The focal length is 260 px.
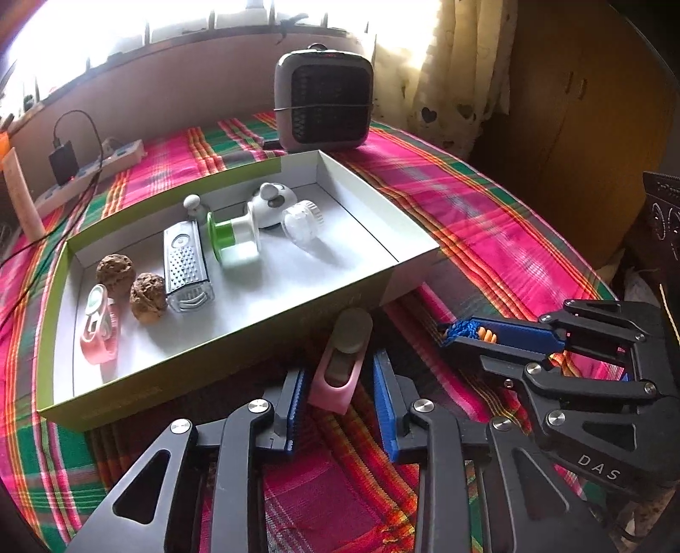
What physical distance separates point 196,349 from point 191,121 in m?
0.551

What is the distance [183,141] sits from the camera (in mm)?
334

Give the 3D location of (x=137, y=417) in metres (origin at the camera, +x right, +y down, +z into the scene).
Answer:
(-0.105, 0.066, 0.093)

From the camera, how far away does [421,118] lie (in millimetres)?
607

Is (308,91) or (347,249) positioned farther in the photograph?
(308,91)

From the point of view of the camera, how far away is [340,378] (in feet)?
0.355

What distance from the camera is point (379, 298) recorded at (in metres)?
0.141

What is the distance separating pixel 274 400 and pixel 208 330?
6.9 cm

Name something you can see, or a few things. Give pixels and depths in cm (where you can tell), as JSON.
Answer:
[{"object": "grey heater", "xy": [324, 100], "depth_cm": 23.7}, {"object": "grey round cap", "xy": [352, 330], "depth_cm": 11.9}, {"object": "open green-and-white box", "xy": [408, 251]}]

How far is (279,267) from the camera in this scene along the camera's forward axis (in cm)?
16.4

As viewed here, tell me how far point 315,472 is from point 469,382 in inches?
3.68

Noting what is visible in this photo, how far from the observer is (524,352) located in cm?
9.5

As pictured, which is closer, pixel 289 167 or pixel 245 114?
pixel 289 167

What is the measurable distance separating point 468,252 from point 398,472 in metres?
0.171

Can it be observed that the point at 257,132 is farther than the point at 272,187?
Yes

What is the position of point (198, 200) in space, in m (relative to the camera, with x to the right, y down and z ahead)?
(-0.100, -0.063, 0.159)

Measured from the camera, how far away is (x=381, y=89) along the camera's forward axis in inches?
22.17

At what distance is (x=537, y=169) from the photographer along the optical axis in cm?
66.5
